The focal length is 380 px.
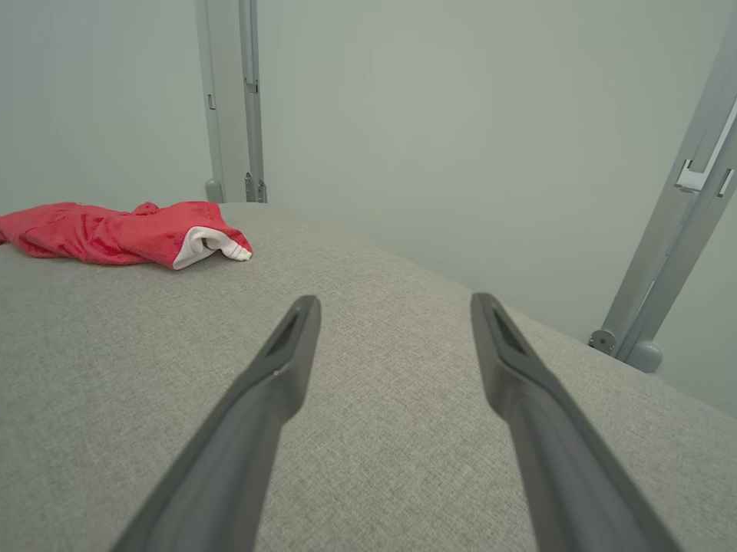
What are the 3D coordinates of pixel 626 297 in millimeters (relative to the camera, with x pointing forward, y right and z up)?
(517, 365, -31)

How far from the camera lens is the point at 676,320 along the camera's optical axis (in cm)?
48.1

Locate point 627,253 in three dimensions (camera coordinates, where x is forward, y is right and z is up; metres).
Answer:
(0.495, 0.352, 0.031)

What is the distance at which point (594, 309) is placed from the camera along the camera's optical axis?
0.55 metres

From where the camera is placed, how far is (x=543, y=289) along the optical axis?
0.59 metres

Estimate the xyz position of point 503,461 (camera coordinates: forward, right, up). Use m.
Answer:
(0.212, 0.077, -0.106)

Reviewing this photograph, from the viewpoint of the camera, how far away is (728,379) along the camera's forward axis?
460 mm

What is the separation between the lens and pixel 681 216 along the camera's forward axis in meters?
0.44

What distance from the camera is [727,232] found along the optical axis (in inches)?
16.21

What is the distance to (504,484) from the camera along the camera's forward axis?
0.653 feet

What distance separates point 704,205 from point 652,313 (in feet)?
0.51

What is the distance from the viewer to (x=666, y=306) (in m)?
0.48

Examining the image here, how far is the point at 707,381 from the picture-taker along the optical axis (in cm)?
48.0
